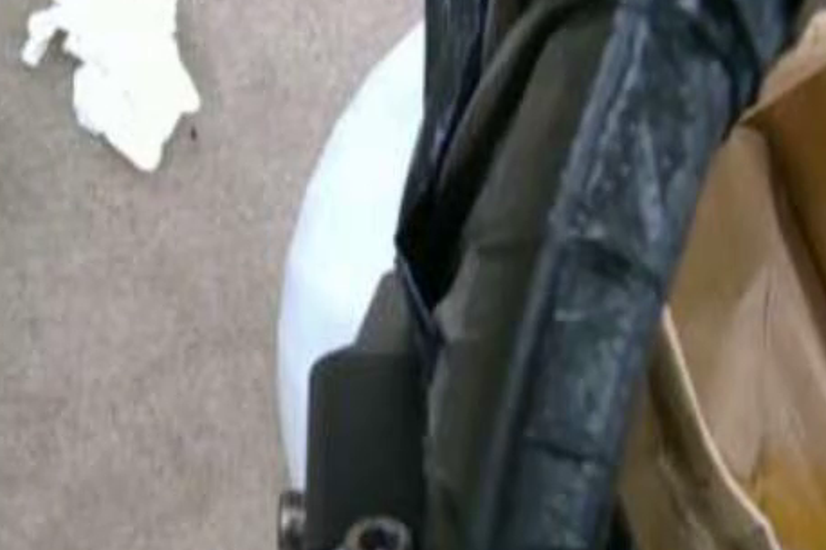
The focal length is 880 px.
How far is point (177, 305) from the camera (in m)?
0.54
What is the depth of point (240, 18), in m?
0.61
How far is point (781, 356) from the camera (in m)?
0.15
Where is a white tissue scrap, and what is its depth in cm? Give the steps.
Position in the image: (136, 94)
Endpoints: (25, 44), (190, 77)
Apparent size = sqrt((190 - 25)**2 + (77 - 44)**2) = 168 px
Physical size ~ 9.7 cm
Depth = focal length * physical size / apparent size = 880 * 9.7 / 168 = 50.8 cm
